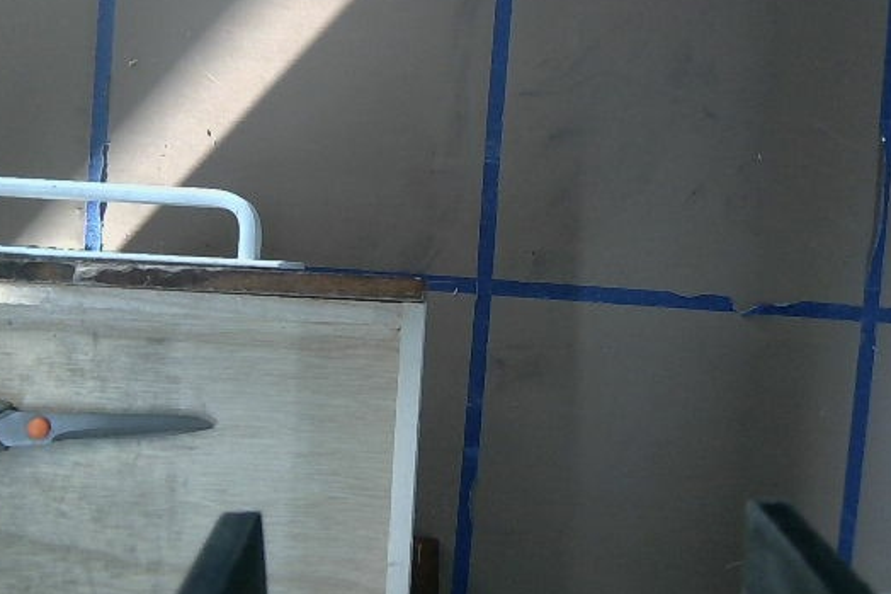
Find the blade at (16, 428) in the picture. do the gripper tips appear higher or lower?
Lower
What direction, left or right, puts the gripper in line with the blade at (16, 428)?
Left
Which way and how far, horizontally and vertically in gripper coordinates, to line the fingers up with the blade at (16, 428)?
0.213 m left / 0.052 m down
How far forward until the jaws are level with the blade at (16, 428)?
0.207 m
